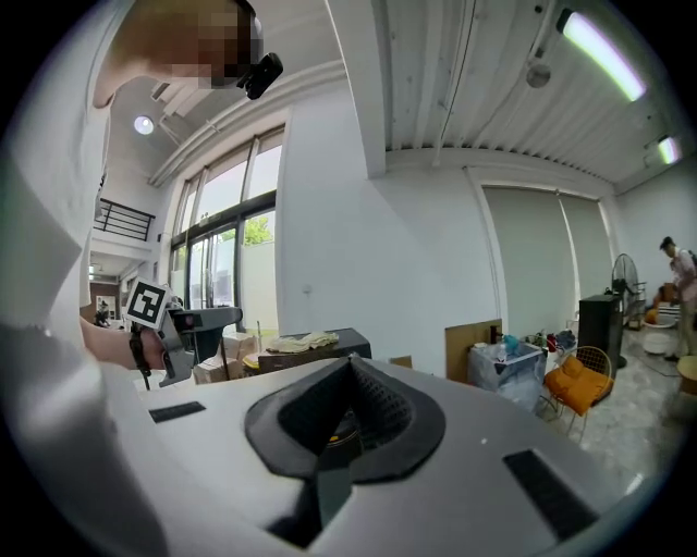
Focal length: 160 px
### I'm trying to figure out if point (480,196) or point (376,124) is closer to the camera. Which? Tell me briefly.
Point (376,124).

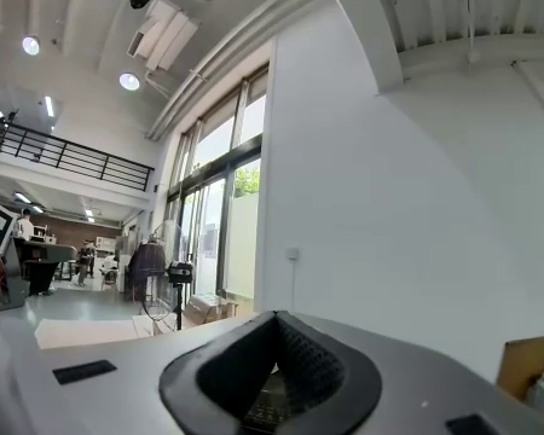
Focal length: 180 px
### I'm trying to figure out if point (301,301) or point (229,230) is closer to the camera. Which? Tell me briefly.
Point (301,301).

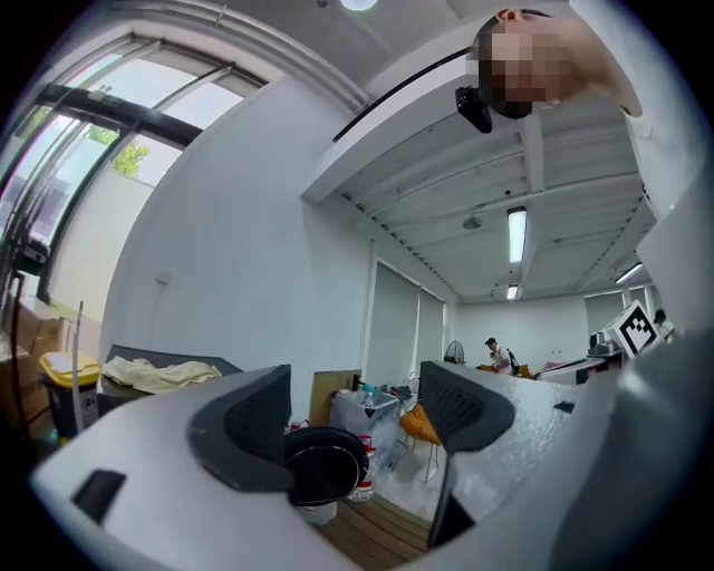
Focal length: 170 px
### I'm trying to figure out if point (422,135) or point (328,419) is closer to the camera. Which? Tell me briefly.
Point (422,135).

